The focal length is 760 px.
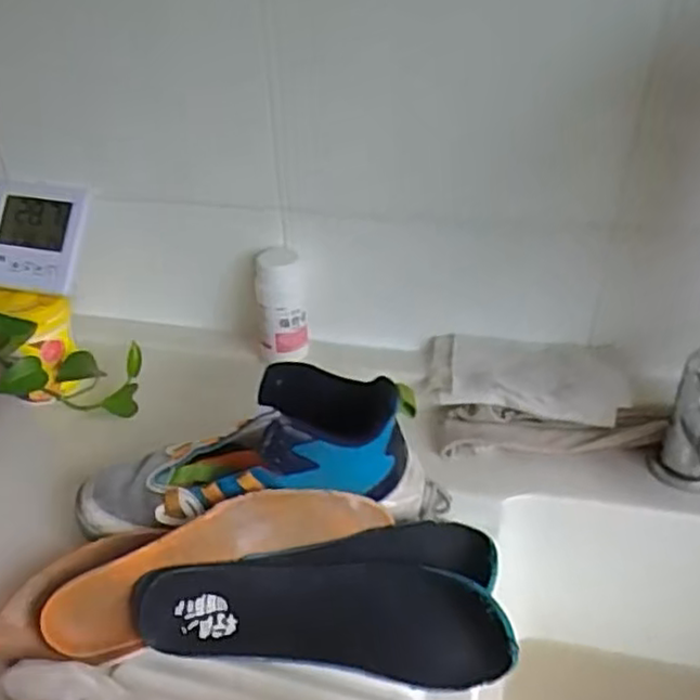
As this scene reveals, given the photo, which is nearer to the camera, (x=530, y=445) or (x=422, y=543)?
(x=422, y=543)

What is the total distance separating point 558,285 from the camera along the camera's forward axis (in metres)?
0.767

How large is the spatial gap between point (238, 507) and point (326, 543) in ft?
0.216

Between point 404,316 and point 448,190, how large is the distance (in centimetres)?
18.2

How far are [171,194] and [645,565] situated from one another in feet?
1.636

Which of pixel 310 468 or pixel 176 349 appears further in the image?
pixel 176 349

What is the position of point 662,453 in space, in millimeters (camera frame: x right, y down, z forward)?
(236, 80, 594)

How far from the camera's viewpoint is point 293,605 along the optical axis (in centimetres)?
47.8

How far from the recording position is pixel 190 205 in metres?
0.697

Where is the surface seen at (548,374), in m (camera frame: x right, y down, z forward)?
(0.161, 0.021, 0.636)

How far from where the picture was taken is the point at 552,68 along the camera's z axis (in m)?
0.539

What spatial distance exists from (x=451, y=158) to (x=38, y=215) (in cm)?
37.1

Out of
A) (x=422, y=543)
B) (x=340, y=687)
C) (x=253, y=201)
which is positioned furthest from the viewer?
(x=253, y=201)

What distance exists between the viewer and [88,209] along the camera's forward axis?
28.97 inches

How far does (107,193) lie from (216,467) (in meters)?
0.310

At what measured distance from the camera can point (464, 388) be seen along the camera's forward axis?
633 mm

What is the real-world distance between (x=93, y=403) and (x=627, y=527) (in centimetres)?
45.9

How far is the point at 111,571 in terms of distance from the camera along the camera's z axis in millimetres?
453

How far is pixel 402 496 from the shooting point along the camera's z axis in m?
0.518

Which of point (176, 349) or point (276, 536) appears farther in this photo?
point (176, 349)

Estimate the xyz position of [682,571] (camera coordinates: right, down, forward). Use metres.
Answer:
(0.250, 0.169, 0.584)

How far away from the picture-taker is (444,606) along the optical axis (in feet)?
1.563

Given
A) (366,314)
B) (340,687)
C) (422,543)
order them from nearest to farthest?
(340,687)
(422,543)
(366,314)
